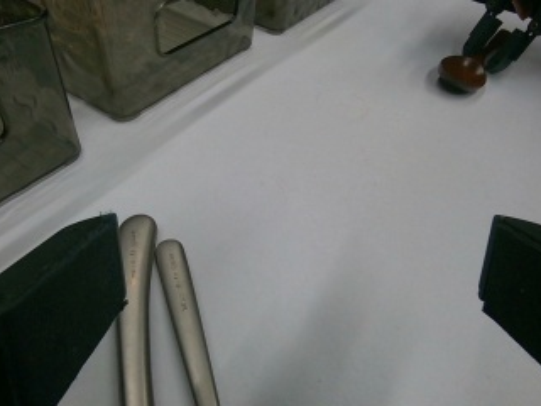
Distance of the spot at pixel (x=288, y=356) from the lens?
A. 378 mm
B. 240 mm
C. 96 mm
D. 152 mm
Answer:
D
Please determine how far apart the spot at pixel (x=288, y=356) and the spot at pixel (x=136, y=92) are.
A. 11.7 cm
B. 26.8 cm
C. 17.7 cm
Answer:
C
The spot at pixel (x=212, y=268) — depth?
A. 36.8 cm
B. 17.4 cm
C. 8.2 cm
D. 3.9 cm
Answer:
B
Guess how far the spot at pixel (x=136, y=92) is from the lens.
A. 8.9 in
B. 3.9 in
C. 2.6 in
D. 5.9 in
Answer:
A
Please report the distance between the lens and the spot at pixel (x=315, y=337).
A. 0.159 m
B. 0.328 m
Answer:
A
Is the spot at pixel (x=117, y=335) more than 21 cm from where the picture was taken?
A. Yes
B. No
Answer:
B
